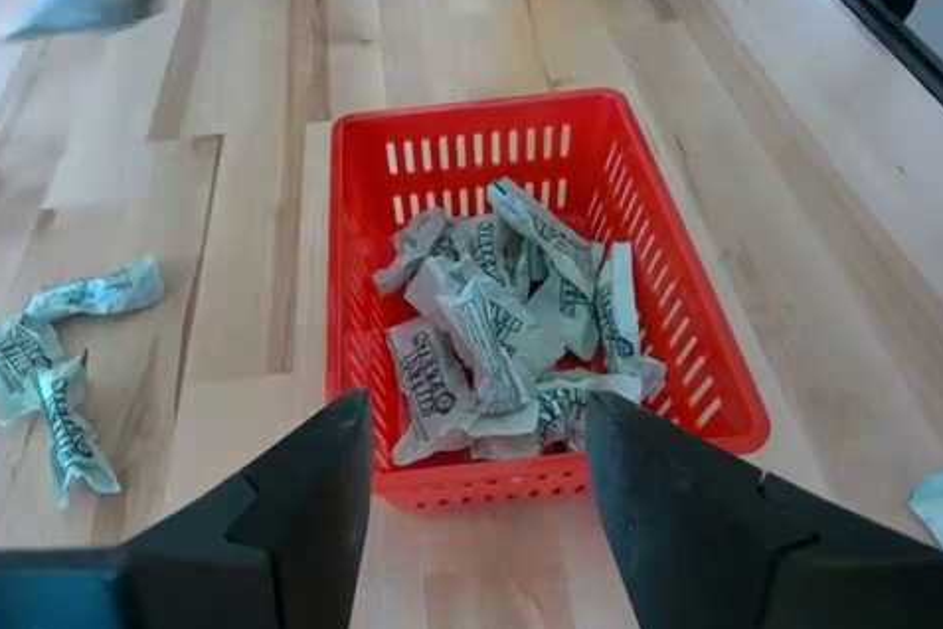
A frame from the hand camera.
Operator: By how much, and which way, is the red tray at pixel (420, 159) off to the side of the gripper (centimetres)? Return JSON. Use signs: + is left.
Robot: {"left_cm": 1.2}
Operator: Where is the pale sachet at pixel (125, 291) left-right relative to the gripper fingers, and how far (centimetres)? Return JSON. Use signs: + is left.
Robot: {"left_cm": 13.5}
Operator: In the approach direction, what's the distance between the fingertips and the pale sachet at pixel (125, 291) (centimetres)? Return JSON.
Robot: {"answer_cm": 15.6}
Operator: Which vertical way does the arm shift, in its camera's picture, to aim straight at the red tray? Return JSON.
Robot: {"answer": "up"}
